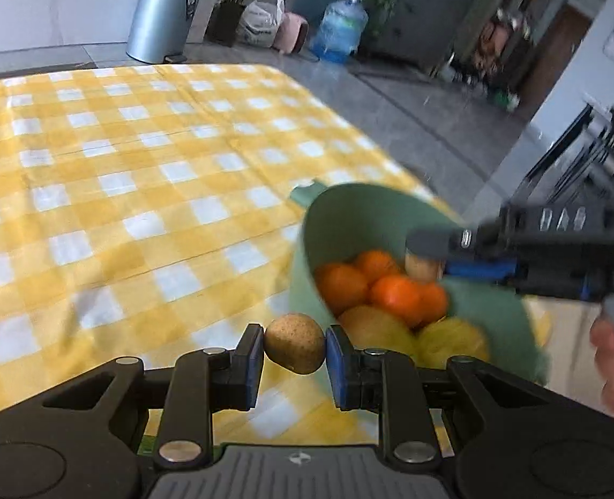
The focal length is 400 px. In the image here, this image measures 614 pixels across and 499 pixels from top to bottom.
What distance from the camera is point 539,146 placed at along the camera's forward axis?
138.85 inches

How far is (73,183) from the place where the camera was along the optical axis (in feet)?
0.939

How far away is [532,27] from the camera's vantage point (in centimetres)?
411.0

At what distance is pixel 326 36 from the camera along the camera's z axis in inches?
87.86

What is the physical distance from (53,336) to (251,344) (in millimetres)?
156

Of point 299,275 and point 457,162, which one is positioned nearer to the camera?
point 299,275

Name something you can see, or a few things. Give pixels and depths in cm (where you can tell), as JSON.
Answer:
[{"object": "silver bin", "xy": [166, 10], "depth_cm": 124.4}, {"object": "small brown kiwi", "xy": [294, 343], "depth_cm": 13.4}, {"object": "green bowl", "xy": [340, 214], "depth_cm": 29.7}, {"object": "water jug", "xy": [343, 24]}, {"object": "yellow checked tablecloth", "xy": [56, 182], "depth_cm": 27.9}]

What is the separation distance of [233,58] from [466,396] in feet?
6.425

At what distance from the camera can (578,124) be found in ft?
7.146

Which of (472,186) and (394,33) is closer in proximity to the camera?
(472,186)

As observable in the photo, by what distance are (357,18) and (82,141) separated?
7.530 feet

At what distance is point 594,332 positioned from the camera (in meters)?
0.164

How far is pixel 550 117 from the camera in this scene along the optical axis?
3.610 metres

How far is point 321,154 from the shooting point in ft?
1.574

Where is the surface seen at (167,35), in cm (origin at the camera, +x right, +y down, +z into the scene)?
(-53.9, -82.7, 132.7)

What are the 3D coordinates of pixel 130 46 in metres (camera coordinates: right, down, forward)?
(-0.710, -0.814, 1.354)

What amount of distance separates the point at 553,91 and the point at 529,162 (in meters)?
1.559

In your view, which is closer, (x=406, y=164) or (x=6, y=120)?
(x=6, y=120)
